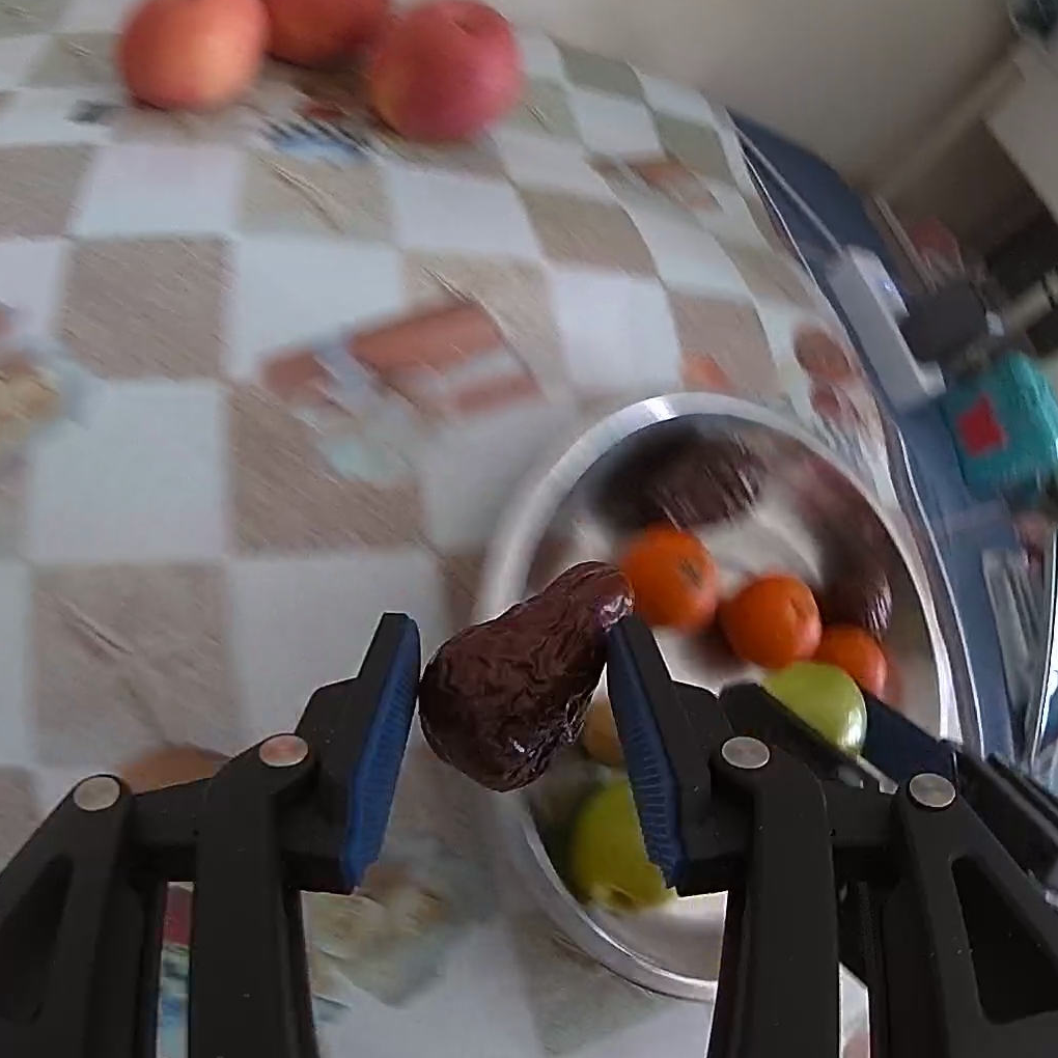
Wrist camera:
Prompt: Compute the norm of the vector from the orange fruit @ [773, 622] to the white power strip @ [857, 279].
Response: 30.3 cm

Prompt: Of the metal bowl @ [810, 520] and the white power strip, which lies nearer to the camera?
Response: the metal bowl

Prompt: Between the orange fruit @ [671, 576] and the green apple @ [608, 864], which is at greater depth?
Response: the orange fruit

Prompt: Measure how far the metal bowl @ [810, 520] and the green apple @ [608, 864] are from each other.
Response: 19.0 cm

